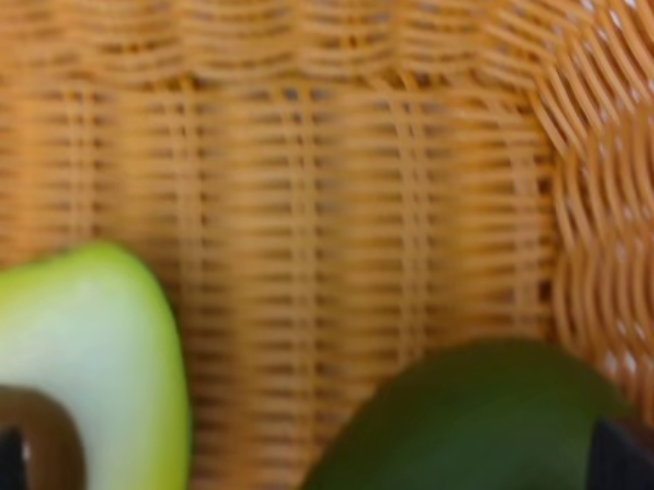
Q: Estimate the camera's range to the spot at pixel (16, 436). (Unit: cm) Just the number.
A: 11.4
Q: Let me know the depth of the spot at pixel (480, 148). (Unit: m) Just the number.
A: 0.215
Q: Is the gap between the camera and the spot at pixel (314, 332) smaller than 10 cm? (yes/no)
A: No
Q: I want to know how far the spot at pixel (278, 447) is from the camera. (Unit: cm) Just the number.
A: 21.1
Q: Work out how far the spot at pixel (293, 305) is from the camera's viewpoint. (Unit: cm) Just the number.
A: 21.2
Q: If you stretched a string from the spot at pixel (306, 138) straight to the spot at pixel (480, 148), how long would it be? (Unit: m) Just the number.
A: 0.043
